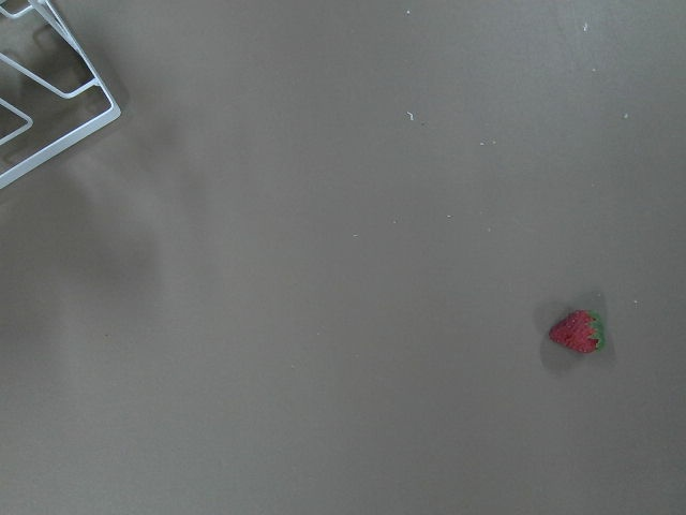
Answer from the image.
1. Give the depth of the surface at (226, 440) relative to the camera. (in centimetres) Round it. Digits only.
37
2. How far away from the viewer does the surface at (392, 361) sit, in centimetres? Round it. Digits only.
38
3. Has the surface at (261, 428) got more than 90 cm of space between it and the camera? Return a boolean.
False
